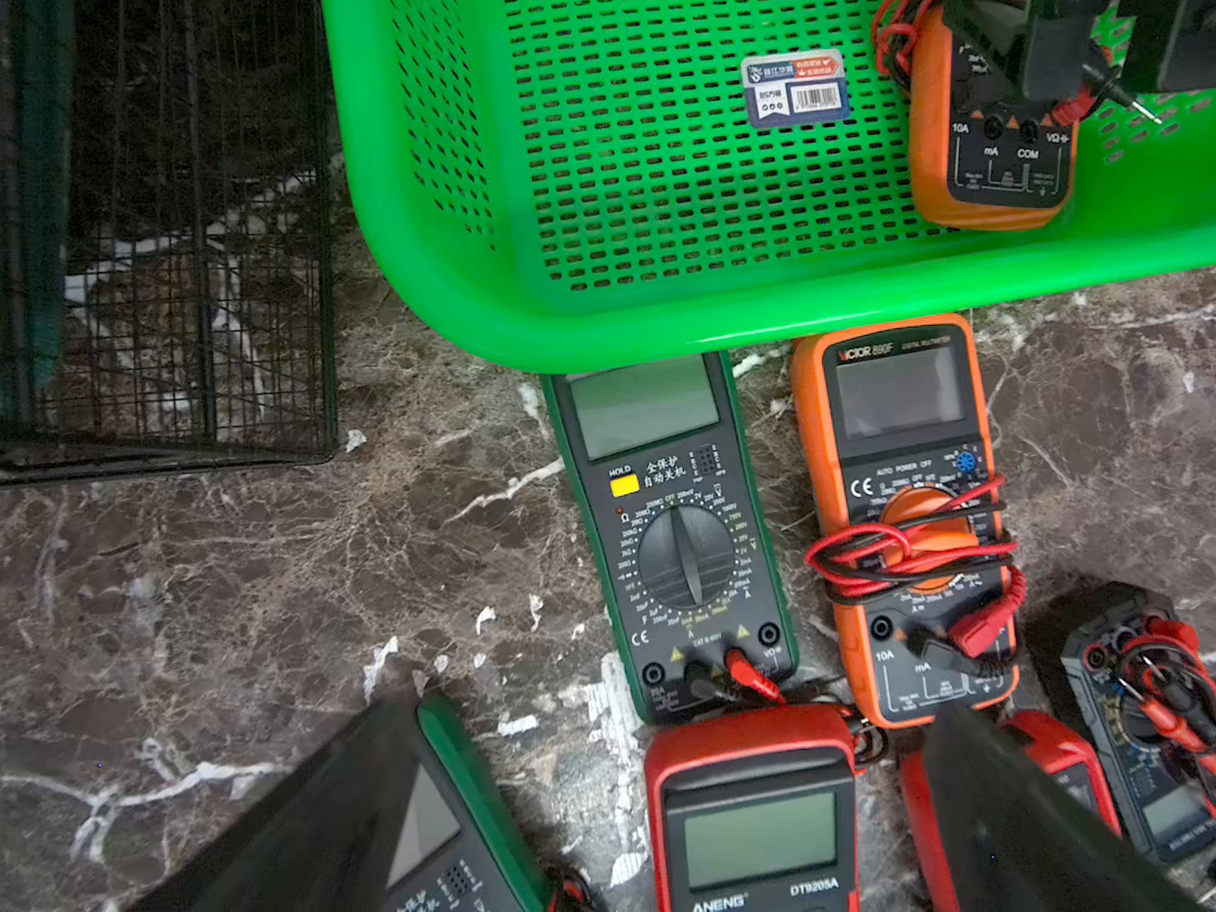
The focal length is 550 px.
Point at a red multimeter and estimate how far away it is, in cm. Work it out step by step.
Pixel: (747, 777)
Opposite edges: (650, 812), (854, 807)
Apparent size = sqrt((854 - 650)^2 + (812 - 807)^2) = 204 px
Actual size ≈ 8.3 cm
Distance = focal length * actual size / apparent size = 550 * 8.3 / 204 = 22.4 cm
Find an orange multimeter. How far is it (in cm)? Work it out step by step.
Pixel: (889, 390)
Opposite edges: (822, 540), (1000, 502)
Apparent size = sqrt((1000 - 822)^2 + (540 - 502)^2) = 182 px
Actual size ≈ 7.8 cm
Distance = focal length * actual size / apparent size = 550 * 7.8 / 182 = 23.6 cm
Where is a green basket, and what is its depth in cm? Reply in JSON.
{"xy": [590, 224], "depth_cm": 26.9}
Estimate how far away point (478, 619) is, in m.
0.266
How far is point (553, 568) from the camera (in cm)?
27.0
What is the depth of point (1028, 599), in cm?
29.2
